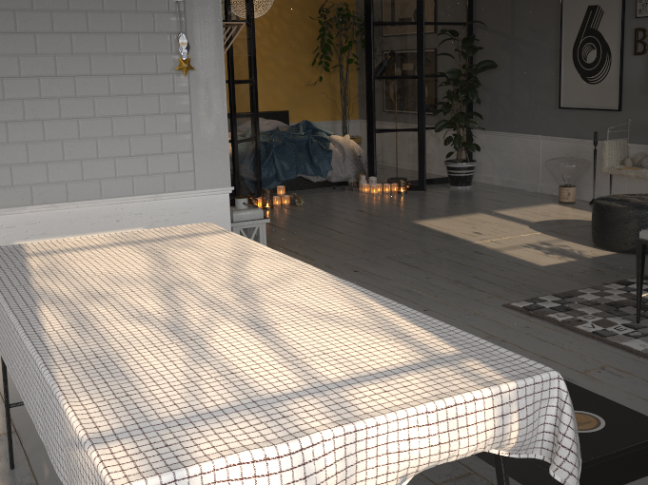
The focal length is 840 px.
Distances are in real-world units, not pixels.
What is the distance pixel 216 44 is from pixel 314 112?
6.46 metres

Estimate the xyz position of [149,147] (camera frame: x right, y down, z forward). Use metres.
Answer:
(-1.05, -0.57, 5.14)

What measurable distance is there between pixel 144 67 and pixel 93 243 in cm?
248

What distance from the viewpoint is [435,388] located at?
1.47 metres

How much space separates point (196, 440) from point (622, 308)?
364cm

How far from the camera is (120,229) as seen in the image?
17.0ft

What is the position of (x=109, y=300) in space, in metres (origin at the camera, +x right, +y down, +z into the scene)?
(-0.53, 0.14, 2.12)

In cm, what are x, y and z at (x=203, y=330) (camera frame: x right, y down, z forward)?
(-26, 19, 185)

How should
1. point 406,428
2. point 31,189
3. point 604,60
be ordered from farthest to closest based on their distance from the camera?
point 604,60
point 31,189
point 406,428

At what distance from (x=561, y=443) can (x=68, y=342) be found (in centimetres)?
102

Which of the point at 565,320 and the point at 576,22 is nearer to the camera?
the point at 565,320

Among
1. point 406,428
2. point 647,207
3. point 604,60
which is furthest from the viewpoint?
point 604,60

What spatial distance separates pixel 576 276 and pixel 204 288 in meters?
3.61

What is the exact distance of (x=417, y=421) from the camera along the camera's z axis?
1.38 m

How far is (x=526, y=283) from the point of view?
5129 mm

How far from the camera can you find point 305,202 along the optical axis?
852 centimetres

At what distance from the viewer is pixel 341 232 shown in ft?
22.7

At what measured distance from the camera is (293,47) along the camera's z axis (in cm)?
1133

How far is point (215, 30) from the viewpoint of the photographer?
5200 mm

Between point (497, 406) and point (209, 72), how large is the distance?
13.5ft

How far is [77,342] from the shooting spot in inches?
71.0

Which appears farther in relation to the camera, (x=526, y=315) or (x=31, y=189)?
(x=31, y=189)
